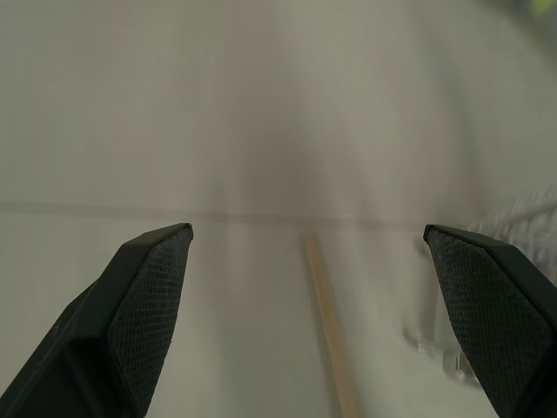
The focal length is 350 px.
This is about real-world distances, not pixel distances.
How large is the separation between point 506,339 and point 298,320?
0.422 ft

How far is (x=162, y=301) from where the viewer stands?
0.08m

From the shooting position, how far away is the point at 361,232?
0.22 metres

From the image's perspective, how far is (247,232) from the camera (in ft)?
0.67

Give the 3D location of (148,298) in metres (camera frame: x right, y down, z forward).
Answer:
(-0.027, 0.018, 0.071)

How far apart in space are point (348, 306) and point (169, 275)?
0.14 m

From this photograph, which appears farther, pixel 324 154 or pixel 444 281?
pixel 324 154

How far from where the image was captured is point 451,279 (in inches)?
3.55

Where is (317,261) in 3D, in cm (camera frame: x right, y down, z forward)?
(2.3, 3.0, 20.3)

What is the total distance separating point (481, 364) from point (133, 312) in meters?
0.07

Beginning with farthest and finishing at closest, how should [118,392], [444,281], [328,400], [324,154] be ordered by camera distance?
1. [324,154]
2. [328,400]
3. [444,281]
4. [118,392]

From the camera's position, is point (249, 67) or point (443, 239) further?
point (249, 67)

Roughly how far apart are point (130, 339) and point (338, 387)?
14.3cm

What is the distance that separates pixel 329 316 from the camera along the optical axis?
0.19 meters

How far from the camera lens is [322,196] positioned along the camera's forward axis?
0.735 ft

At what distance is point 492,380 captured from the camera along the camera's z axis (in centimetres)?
7.1

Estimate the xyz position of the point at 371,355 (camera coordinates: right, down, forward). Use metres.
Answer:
(0.050, 0.078, 0.186)

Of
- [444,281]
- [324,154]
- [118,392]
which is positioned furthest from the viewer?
[324,154]

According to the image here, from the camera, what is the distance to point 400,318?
0.20 meters

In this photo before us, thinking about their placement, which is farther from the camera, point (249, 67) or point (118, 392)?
point (249, 67)

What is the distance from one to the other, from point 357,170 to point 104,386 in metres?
0.21

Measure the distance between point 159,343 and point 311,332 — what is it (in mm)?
123

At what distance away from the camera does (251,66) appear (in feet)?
0.85
